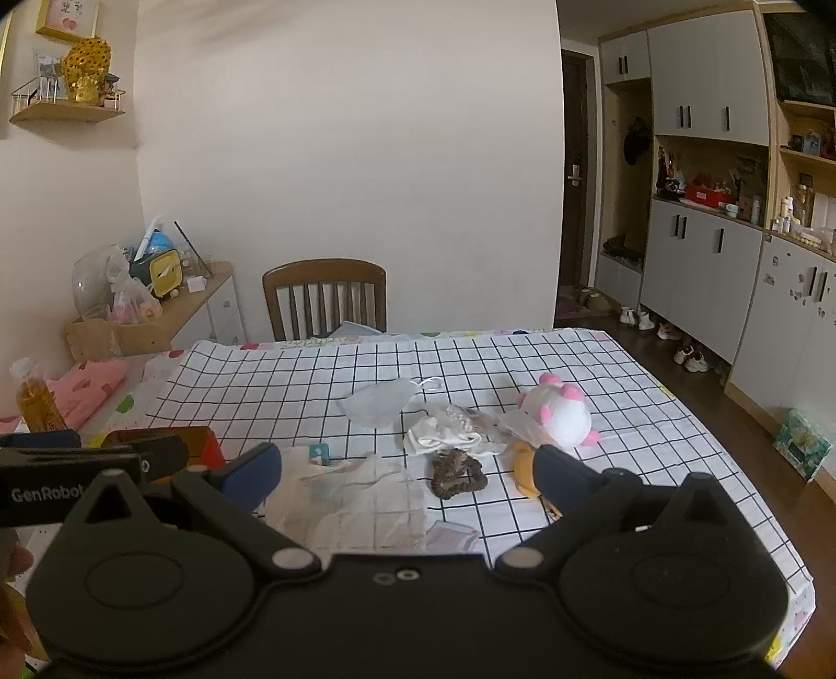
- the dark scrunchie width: 7 centimetres.
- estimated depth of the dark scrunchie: 44 centimetres.
